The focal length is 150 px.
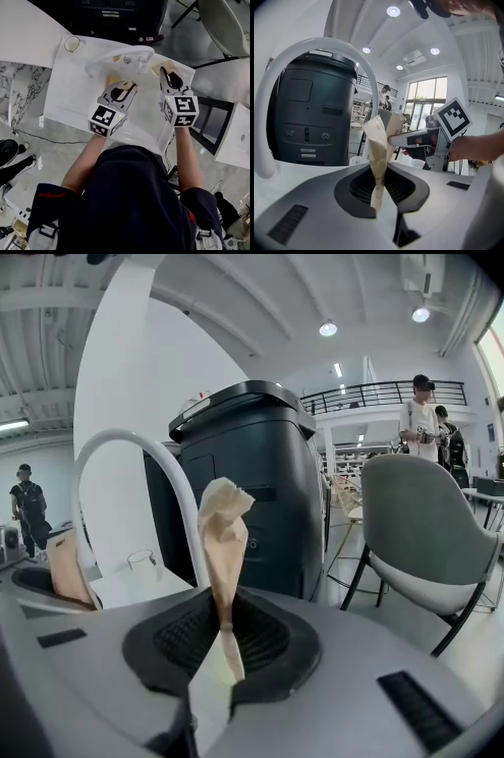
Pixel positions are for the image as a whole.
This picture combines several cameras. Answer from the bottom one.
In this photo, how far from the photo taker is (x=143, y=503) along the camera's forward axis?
1.549ft

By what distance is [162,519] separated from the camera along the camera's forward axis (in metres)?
0.803

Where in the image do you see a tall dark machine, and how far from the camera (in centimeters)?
(255,482), 45.3 centimeters

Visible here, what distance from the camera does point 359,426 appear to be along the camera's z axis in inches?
168.06

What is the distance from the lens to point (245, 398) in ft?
1.313

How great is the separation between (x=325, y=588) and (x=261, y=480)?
0.982 m

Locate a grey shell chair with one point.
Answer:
(427, 523)

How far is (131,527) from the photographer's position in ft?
1.427

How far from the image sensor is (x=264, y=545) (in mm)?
480

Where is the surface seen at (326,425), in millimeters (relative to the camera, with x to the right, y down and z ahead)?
(2499, -2612, 4643)

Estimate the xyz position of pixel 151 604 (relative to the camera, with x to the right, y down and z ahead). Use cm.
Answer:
(-4.9, 5.1, 5.9)

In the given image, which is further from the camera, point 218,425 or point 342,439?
point 342,439

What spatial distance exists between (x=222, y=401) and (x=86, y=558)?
477 mm

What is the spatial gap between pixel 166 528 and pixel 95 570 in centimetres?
45.0

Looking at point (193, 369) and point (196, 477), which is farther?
point (193, 369)

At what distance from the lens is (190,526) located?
13.0cm

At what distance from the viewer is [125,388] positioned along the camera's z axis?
0.365 m

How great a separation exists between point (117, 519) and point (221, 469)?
0.397 m

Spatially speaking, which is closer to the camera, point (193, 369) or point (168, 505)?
point (168, 505)
